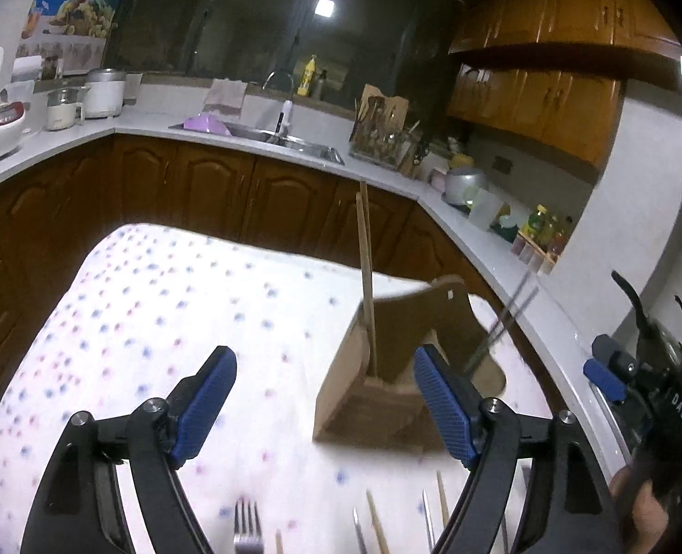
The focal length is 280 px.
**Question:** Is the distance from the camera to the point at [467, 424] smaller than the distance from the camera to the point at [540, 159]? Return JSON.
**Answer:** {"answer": true}

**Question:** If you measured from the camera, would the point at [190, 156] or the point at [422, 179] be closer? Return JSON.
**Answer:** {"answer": "point at [190, 156]"}

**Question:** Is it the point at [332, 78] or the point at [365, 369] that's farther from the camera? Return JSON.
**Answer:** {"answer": "point at [332, 78]"}

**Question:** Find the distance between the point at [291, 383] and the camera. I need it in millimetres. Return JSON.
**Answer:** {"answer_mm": 302}

